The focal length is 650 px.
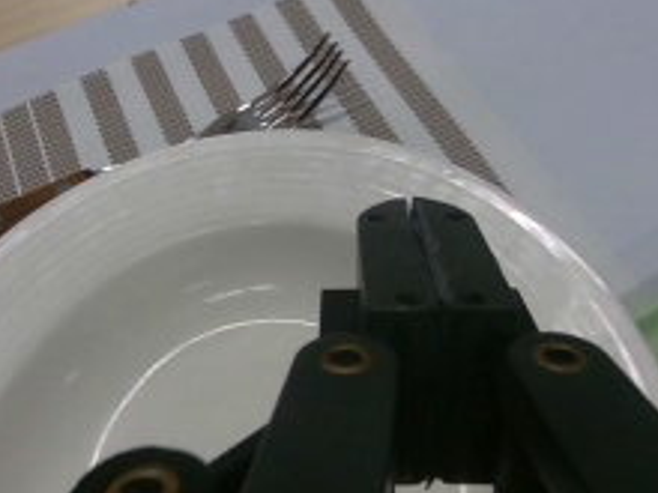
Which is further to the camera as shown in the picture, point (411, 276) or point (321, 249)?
point (321, 249)

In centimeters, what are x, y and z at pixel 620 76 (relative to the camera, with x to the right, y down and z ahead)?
(12.9, -7.5, 27.6)

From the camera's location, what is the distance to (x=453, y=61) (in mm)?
277

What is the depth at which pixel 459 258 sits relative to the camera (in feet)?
0.280

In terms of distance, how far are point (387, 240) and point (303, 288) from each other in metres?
0.131

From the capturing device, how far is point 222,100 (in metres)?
0.265

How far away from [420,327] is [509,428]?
0.015 metres

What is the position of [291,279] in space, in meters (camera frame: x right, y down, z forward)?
(-0.012, 0.011, 0.221)

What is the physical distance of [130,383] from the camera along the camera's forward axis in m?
0.211

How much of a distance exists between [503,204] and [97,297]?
129 mm

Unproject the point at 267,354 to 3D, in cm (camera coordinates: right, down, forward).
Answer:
(-2.0, 3.5, 21.7)

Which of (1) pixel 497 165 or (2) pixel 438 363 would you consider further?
(1) pixel 497 165

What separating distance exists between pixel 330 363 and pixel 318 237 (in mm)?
142

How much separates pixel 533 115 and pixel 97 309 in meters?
0.186

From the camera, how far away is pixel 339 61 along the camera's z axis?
0.270m

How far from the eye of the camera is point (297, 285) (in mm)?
221

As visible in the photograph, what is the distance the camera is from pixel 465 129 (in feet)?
0.847

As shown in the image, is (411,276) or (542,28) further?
(542,28)

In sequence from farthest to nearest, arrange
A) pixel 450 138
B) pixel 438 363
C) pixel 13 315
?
pixel 450 138
pixel 13 315
pixel 438 363

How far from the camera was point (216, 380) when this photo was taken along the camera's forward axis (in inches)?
8.43

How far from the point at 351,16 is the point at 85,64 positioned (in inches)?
4.66

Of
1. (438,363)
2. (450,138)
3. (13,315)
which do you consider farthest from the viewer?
(450,138)

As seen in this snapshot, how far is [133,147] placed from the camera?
0.258 metres
